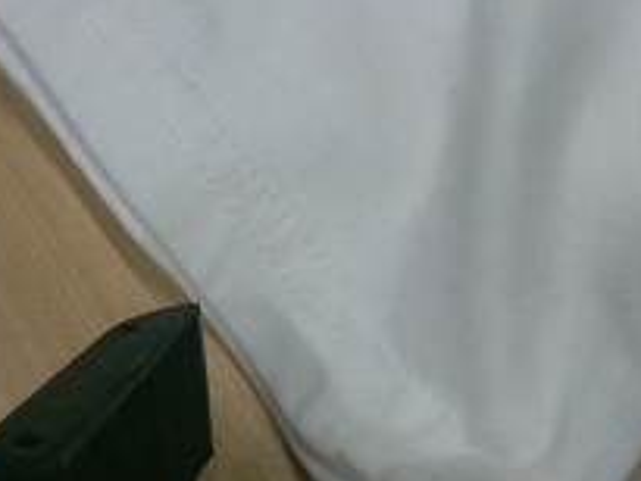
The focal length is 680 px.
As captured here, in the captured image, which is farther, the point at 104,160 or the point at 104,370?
the point at 104,160

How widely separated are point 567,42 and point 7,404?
0.123 m

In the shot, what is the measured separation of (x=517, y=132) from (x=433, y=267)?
3.2 cm

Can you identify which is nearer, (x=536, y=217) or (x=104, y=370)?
(x=104, y=370)

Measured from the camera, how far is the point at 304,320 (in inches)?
4.58

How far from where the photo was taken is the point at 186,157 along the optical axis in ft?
0.443

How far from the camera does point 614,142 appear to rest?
0.396 ft

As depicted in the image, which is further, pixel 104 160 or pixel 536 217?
pixel 104 160

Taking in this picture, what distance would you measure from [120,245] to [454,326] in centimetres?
6.4

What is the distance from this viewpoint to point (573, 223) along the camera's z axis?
11.5 centimetres

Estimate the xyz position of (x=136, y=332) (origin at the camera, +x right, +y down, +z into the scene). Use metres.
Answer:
(-0.022, 0.011, 0.085)

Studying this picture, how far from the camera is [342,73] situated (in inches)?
5.57

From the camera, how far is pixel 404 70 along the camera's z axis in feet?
0.458

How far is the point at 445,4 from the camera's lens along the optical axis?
0.476 feet

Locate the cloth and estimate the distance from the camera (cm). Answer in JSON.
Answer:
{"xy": [458, 154], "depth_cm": 12.7}

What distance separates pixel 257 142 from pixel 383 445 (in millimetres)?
63

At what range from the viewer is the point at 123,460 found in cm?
7.1

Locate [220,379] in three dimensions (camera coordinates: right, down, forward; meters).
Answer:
(-0.017, 0.024, 0.118)
